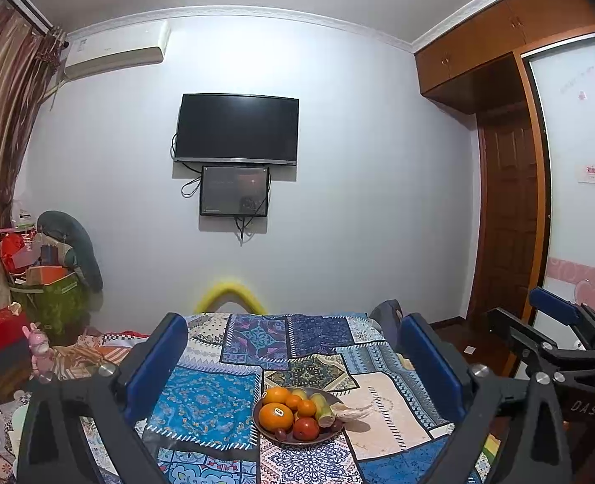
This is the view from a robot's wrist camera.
**Question:** How far does the patterned bench cloth at <206, 403> lie from the point of view of this shot (m)? Roughly is fine.
**Answer:** 0.4 metres

**Question:** Range to the tomato at <305, 429> (m)? Roughly is fine.
**Answer:** 0.4 metres

**Question:** Let me know the depth of the point at <330, 442>. Use m. Roughly is fine.
**Answer:** 0.4 metres

**Question:** Camera distance of the point at <395, 59> (m)? Roughly is fine.
**Answer:** 1.6 metres

